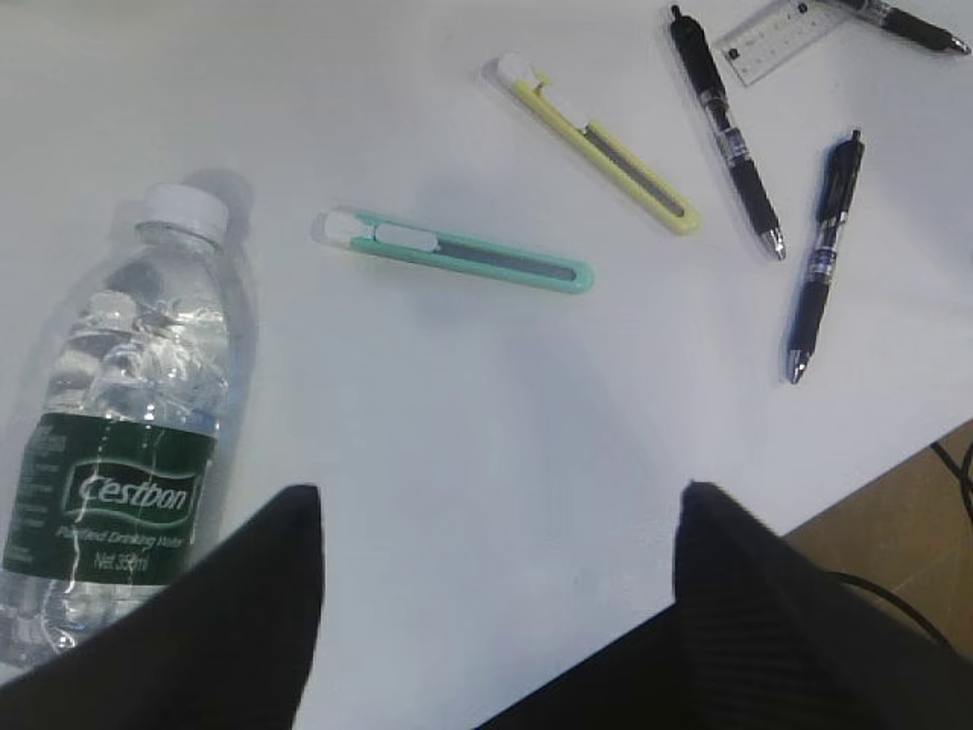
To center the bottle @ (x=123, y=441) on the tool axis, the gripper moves 0.13 metres left and 0.05 metres down.
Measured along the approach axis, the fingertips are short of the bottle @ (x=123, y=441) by 0.13 metres.
